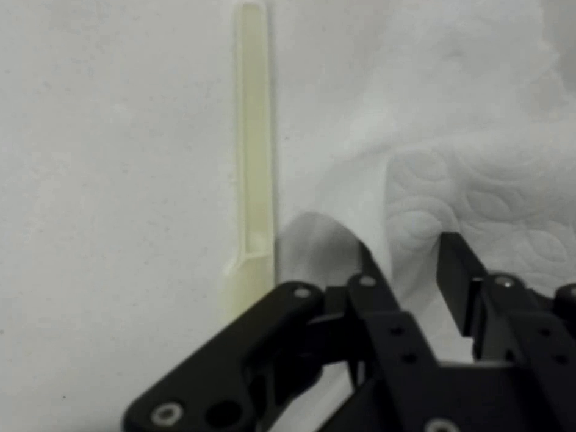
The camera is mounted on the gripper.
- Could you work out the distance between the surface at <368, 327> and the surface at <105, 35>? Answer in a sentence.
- distance from the surface at <368, 327> to the surface at <105, 35> is roughly 10.5 centimetres
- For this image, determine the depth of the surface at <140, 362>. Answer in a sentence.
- The camera is separated from the surface at <140, 362> by 16.6 centimetres.
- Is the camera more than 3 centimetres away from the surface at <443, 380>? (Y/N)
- Y
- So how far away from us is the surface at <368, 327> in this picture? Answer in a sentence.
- The depth of the surface at <368, 327> is 9.6 centimetres.
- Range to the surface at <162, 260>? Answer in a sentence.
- The depth of the surface at <162, 260> is 15.5 centimetres.
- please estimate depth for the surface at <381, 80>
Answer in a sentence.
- The surface at <381, 80> sits 15.3 centimetres from the camera.
